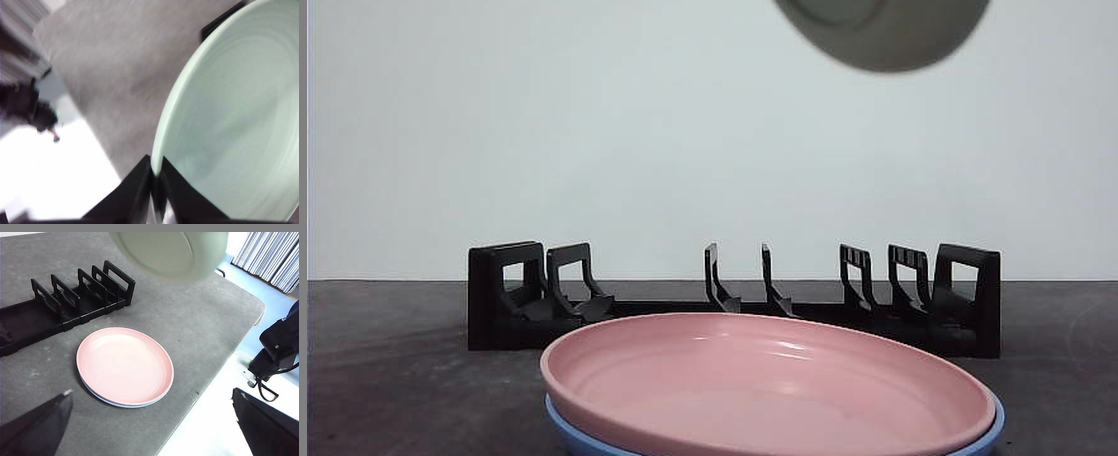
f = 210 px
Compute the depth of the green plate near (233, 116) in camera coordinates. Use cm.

13.9 cm.

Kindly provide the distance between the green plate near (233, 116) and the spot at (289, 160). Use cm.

10.1 cm.

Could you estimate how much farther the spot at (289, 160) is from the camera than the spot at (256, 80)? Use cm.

5.7 cm.

